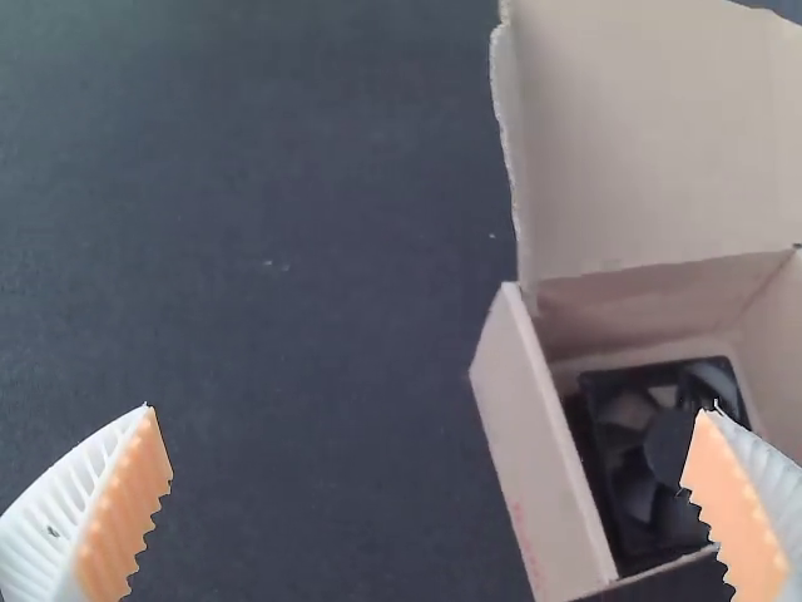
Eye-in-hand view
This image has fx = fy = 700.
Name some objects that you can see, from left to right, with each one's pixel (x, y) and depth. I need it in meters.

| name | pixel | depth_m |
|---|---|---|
| black cooling fan | [639, 419] | 0.341 |
| cardboard box | [653, 148] | 0.278 |

